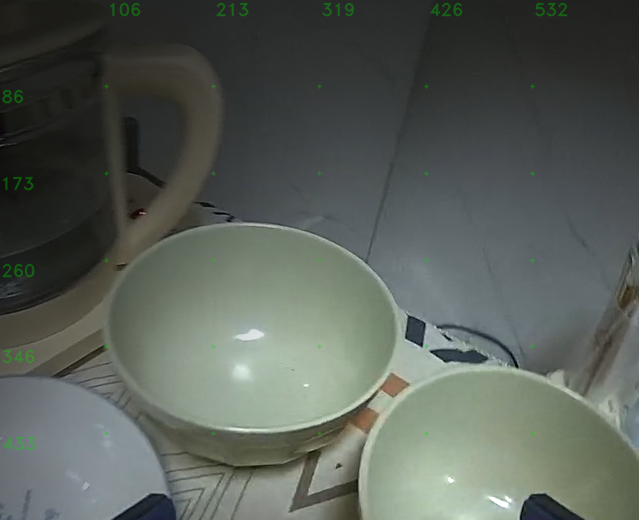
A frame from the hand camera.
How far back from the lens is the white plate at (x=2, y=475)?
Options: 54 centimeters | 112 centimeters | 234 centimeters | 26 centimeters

26 centimeters

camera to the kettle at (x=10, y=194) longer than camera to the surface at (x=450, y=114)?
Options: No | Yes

No

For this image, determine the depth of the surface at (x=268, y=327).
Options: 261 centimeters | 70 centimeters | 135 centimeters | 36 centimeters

36 centimeters

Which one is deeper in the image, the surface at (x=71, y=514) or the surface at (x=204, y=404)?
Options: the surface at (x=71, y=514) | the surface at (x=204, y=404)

the surface at (x=204, y=404)

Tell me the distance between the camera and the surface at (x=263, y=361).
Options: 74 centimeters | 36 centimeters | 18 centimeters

36 centimeters

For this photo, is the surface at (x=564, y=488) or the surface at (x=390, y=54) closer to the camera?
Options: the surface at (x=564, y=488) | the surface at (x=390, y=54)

the surface at (x=564, y=488)

